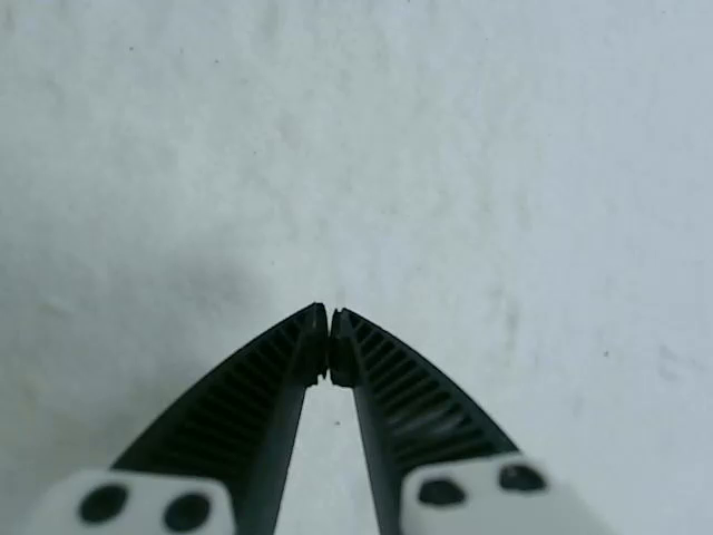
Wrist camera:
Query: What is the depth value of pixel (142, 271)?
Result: 5.8 in
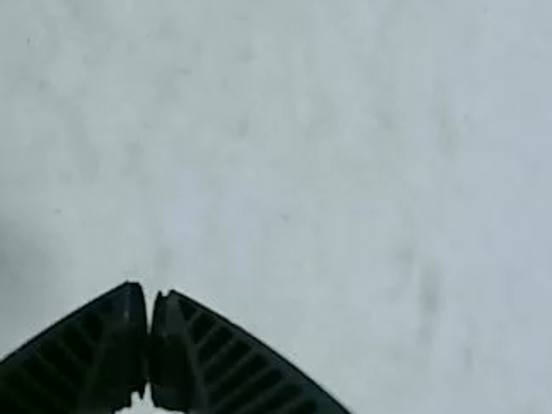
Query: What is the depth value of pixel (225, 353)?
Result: 4.4 in
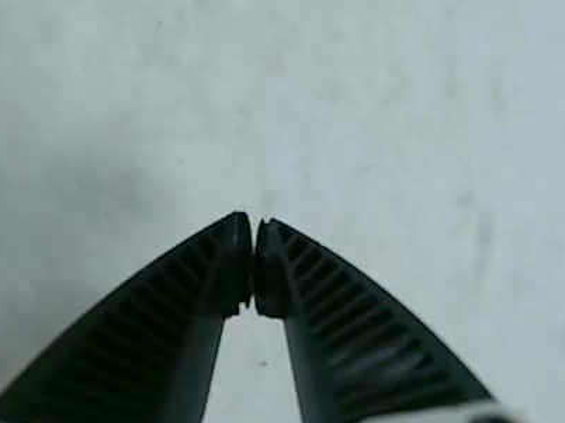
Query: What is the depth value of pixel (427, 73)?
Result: 7.6 in
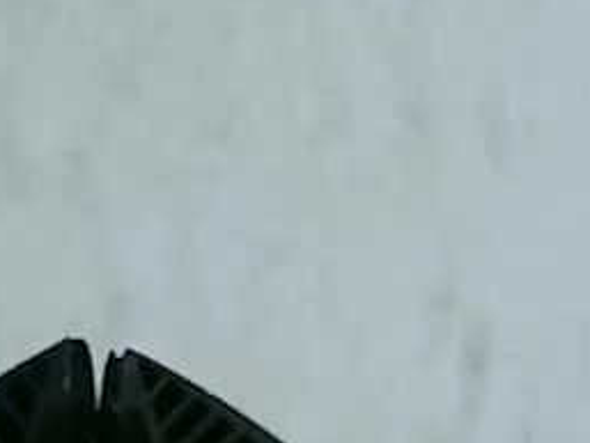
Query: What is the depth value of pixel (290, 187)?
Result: 7.3 in
